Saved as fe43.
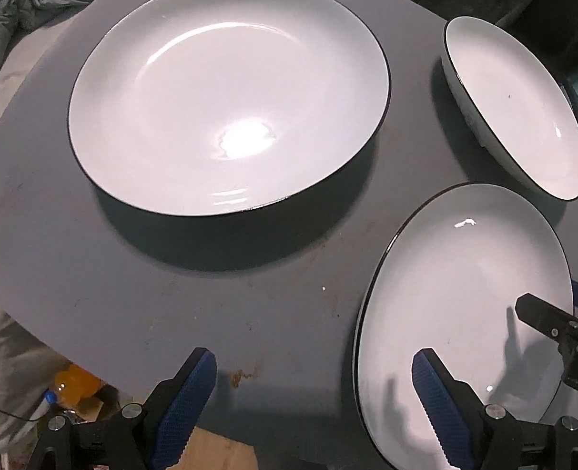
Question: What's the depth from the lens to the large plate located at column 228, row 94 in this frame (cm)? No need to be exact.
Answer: Depth: 17 cm.

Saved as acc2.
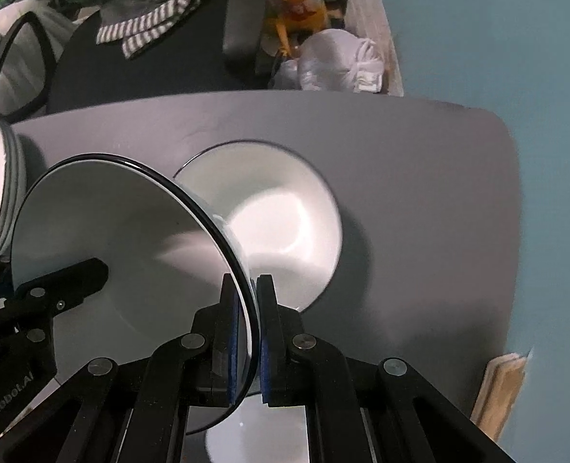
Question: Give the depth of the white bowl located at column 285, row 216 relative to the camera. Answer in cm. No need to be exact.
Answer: 21 cm or so.

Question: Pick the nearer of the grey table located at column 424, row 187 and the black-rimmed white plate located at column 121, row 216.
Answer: The black-rimmed white plate, it seems.

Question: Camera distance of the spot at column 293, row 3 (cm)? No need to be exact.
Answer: Estimated at 58 cm.

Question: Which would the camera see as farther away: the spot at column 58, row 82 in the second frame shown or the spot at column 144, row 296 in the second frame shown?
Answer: The spot at column 58, row 82 in the second frame shown is the more distant one.

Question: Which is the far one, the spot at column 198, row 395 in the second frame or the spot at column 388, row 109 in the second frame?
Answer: That's the spot at column 388, row 109 in the second frame.

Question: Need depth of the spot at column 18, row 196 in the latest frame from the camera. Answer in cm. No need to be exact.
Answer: The spot at column 18, row 196 in the latest frame sits about 20 cm away.

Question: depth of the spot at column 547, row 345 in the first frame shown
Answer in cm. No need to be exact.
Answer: Roughly 14 cm from the viewpoint.

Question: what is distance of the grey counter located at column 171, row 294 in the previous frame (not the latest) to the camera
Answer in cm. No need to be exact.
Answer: It's 16 cm away.

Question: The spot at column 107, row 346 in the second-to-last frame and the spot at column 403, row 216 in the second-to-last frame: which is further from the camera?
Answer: The spot at column 403, row 216 in the second-to-last frame is further away.

